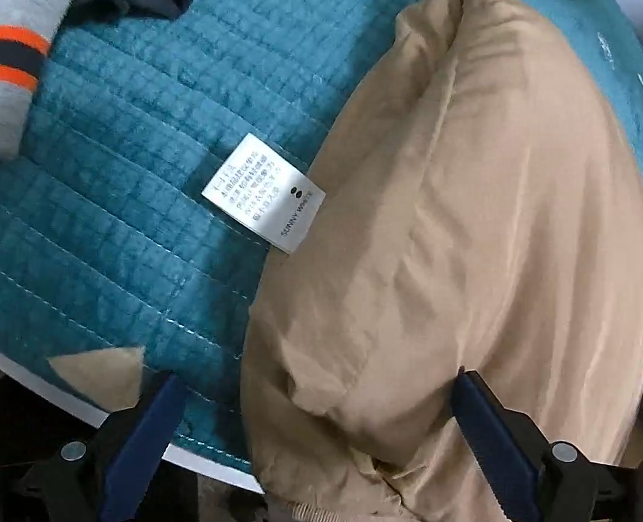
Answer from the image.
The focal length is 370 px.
Prompt: Please determine how far apart the surface at <101, 145> and the surface at <20, 267> are. Measure in cm. Say it as you would aloud.
Response: Five centimetres

Prompt: what is distance of the surface at <316, 339> to the camera
Measure in cm. Say it as you would aloud.
Response: Ten centimetres

Prompt: Estimate the distance between the camera and the surface at <20, 267>. Measure in cm. Say it as you would aloud.
Response: Nine centimetres

Prompt: Roughly how far is the surface at <524, 285> from the surface at <62, 121> in the actual scene, in cm? Say it as you would aloud.
Response: Eighteen centimetres

Prompt: For this image, determine the depth of the surface at <524, 285>. Measure in cm. Say it as you would aloud.
Response: Twelve centimetres

Prompt: Could you tell me how far apart the surface at <316, 339> and the surface at <122, 27> really are, in cm? Say it as you would aloud.
Response: Fourteen centimetres

Prompt: Find out if the surface at <122, 27> is farther than 20 centimetres from the camera
Response: No

Prompt: Let me know how far beyond the surface at <62, 121> the surface at <318, 123> sits along the viewing direction. Measure in cm. Say it as you would aloud.
Response: Four centimetres

